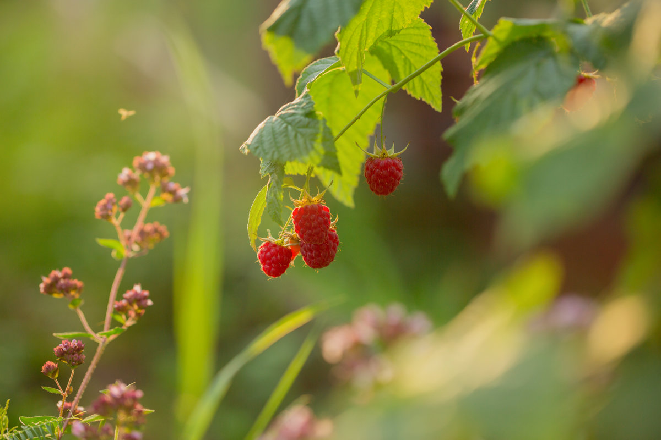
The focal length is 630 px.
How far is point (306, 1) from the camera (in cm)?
21.5
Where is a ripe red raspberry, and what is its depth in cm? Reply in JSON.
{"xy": [320, 251], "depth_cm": 28.2}
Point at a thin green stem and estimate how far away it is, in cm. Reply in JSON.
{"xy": [410, 78], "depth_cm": 23.9}
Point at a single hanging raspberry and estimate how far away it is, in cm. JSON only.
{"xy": [383, 170], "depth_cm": 28.2}
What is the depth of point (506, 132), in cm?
19.6
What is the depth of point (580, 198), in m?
0.166
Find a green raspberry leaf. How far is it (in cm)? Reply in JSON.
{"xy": [505, 98], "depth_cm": 20.7}
